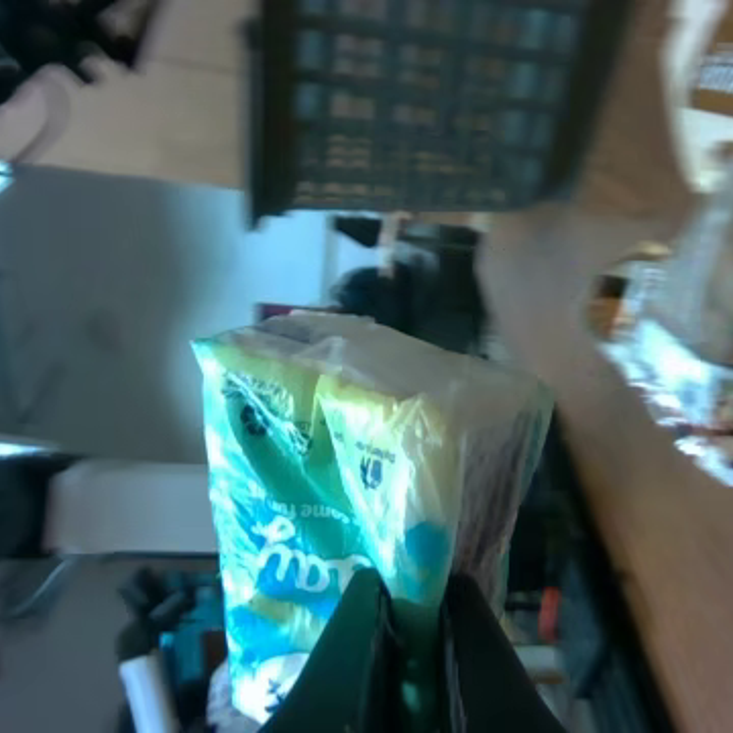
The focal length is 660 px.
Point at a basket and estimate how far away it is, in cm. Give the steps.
Pixel: (424, 98)
Opposite edges: (251, 110), (593, 110)
Apparent span = 593 - 251 = 342 px
Real span: about 27.0 cm
Distance from the camera = focal length * real span / apparent span = 660 * 27.0 / 342 = 52.1 cm
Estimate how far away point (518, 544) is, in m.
0.484
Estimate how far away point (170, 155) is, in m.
0.878
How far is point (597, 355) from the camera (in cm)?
50.0
